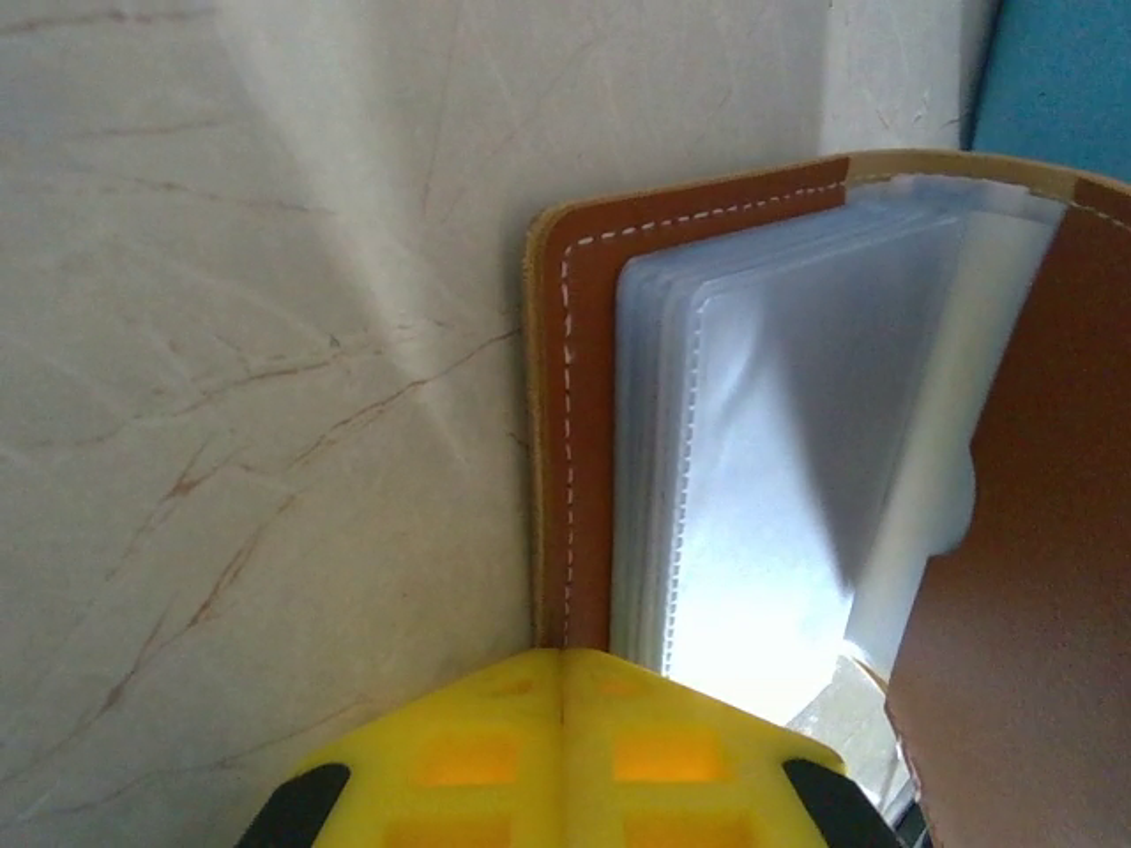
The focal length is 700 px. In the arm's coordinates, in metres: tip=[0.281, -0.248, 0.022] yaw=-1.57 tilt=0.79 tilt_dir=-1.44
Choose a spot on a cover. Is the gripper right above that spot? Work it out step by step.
Cover: at (1043, 530)
Spot straight below the gripper: (538, 672)
Error right in the image ≈ 0.065 m
Error up in the image ≈ 0.013 m
Image right, in the arm's axes = (cos(yaw), sin(yaw)) = (cos(-1.57), sin(-1.57)) = (0.001, -1.000)
Image up, in the arm's axes = (-sin(yaw), cos(yaw)) = (1.000, 0.001)
Move = error right · image right + error up · image up = 0.065 · (0.001, -1.000) + 0.013 · (1.000, 0.001) = (0.013, -0.065) m
Goal = tip + move = (0.281, -0.248) + (0.013, -0.065) = (0.294, -0.313) m
Length of the move = √(0.013² + (-0.065)²) = 0.066 m
Lined up (within 0.02 m)? 0.066 ≥ 0.02, so no
